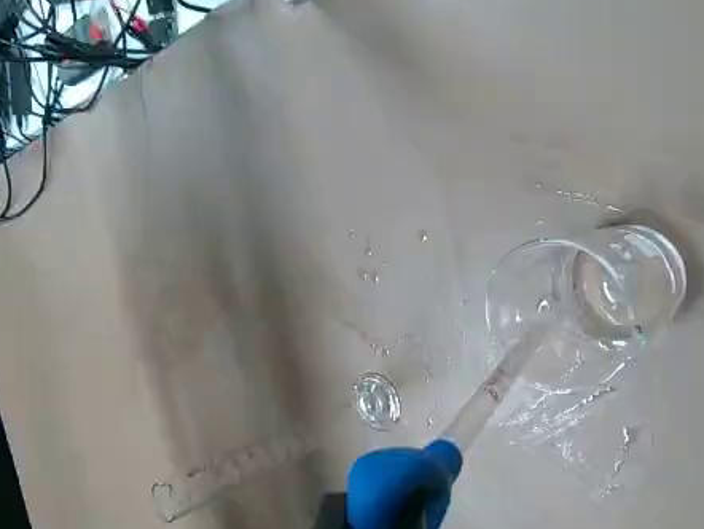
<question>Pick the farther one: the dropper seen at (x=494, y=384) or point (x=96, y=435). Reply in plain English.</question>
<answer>Of the dropper seen at (x=494, y=384) and point (x=96, y=435), the one with the larger depth is point (x=96, y=435).</answer>
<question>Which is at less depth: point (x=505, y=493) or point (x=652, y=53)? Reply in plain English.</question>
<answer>Between point (x=505, y=493) and point (x=652, y=53), the one that comes first in depth is point (x=652, y=53).</answer>
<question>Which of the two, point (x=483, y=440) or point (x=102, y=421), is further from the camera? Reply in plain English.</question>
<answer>Of point (x=483, y=440) and point (x=102, y=421), the one sitting further away is point (x=102, y=421).</answer>
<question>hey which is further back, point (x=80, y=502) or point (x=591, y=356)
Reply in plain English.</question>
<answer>Between point (x=80, y=502) and point (x=591, y=356), the greater distance from the camera belongs to point (x=80, y=502).</answer>
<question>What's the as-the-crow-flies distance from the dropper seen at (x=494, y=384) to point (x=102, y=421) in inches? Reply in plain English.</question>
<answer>The dropper seen at (x=494, y=384) and point (x=102, y=421) sit about 31.0 in from each other.</answer>
